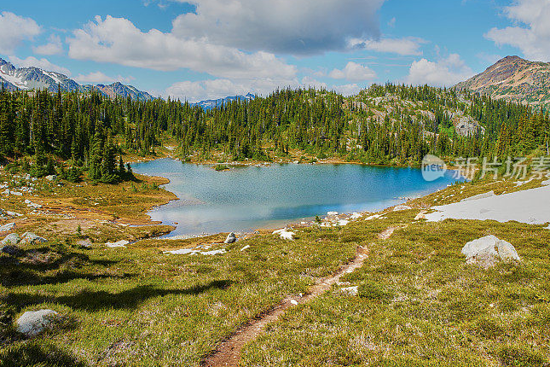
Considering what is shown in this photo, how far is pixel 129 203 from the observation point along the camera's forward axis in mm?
65201

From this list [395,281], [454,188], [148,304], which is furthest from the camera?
[454,188]

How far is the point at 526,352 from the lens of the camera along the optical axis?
7377 millimetres

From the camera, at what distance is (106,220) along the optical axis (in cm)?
4899

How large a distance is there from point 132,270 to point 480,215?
34.2m

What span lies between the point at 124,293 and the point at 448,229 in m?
23.6

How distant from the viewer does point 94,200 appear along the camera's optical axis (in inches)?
2488

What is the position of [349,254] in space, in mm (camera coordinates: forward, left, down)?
(18753, -4736, 4535)

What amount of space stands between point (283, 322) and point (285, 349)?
1.75 meters

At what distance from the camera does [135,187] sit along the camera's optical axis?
7848cm

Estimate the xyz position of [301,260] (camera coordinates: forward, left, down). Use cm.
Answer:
(1779, -159, 468)

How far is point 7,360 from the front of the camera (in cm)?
662

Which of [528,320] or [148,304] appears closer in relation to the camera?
[528,320]

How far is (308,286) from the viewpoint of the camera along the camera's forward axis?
1412 centimetres

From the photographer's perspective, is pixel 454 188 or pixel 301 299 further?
pixel 454 188

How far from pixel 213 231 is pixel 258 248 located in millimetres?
26306

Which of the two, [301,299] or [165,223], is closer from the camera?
[301,299]

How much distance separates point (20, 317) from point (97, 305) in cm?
242

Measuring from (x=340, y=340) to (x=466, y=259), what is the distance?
34.6 ft

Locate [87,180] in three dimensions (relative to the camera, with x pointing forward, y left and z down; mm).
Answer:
(78223, 51975, -887)

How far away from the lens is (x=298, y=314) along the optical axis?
10.8 m

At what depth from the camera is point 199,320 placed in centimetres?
1032

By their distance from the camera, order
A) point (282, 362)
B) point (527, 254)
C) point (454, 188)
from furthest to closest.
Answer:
point (454, 188), point (527, 254), point (282, 362)
